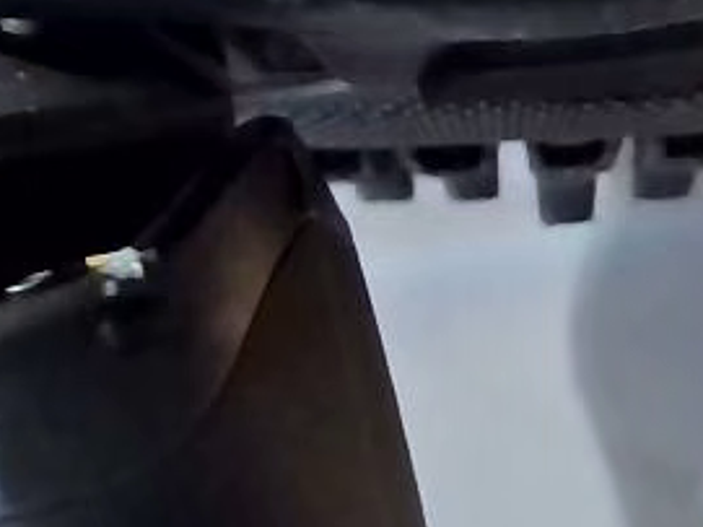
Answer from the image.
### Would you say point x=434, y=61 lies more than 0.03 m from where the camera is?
Yes

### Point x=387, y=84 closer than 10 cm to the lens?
Yes

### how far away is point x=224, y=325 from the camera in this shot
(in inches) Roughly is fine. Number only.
2

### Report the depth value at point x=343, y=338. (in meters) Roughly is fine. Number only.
0.07

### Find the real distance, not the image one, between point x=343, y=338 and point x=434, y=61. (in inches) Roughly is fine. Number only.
1

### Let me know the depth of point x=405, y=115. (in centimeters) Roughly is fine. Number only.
7

